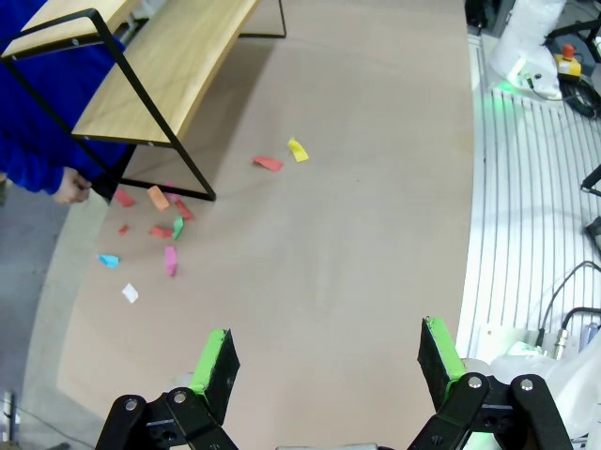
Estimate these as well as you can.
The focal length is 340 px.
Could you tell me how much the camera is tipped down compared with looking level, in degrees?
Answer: ~68 degrees
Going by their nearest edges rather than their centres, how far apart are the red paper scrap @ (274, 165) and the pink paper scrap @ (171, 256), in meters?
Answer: ~0.187 meters
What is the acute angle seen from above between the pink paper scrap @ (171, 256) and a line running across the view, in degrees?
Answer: ~86 degrees
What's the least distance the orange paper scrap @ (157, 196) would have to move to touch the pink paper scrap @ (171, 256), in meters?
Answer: ~0.066 meters
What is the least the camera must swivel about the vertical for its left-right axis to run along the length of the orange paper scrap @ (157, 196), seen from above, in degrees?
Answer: ~52 degrees
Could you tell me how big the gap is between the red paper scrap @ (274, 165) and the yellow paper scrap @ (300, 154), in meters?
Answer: ~0.021 meters
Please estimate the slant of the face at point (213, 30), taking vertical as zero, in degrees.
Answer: ~89 degrees
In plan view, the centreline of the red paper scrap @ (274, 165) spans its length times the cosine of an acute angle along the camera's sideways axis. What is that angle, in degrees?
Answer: ~23 degrees
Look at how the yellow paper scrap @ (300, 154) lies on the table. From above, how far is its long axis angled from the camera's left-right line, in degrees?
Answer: ~67 degrees
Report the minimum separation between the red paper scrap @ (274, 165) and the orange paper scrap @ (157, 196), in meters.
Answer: ~0.156 meters
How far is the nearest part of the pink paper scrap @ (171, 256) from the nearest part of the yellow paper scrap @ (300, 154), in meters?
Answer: ~0.237 meters
